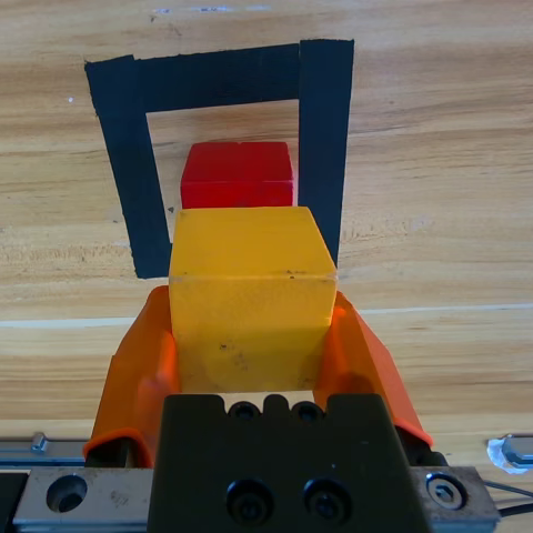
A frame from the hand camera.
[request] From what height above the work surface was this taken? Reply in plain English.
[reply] It's 181 mm up.
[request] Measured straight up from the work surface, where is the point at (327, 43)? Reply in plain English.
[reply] It's 0 mm up.
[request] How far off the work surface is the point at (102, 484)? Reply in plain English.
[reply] Its height is 141 mm.
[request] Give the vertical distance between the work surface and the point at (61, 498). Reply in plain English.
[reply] It's 143 mm up.
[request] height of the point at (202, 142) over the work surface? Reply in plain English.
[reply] Its height is 0 mm.
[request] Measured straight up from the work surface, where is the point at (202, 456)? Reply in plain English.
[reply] It's 141 mm up.
